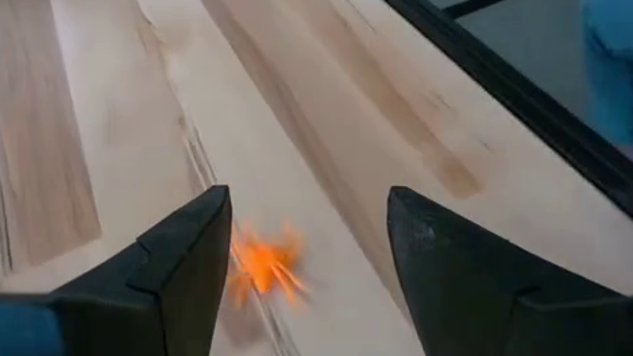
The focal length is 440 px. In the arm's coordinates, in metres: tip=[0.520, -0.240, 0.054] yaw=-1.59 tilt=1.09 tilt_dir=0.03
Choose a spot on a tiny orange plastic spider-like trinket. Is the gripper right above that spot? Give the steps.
Tiny orange plastic spider-like trinket: pixel (265, 264)
Where the gripper would land: (321, 302)
Gap right in the picture ≈ -0.020 m
Gap up in the picture ≈ 0.014 m
Picture right, in the arm's axes = (cos(yaw), sin(yaw)) = (cos(-1.59), sin(-1.59)) = (-0.019, -1.000)
Picture up, in the arm's axes = (-sin(yaw), cos(yaw)) = (1.000, -0.019)
Move = gap right × picture right + gap up × picture up = -0.020 × (-0.019, -1.000) + 0.014 × (1.000, -0.019) = (0.014, 0.020) m
Goal = tip + move = (0.520, -0.240) + (0.014, 0.020) = (0.534, -0.220) m
Distance to move = √(0.014² + 0.020²) = 0.024 m
Lined up (within 0.02 m)? 0.024 ≥ 0.02, so no
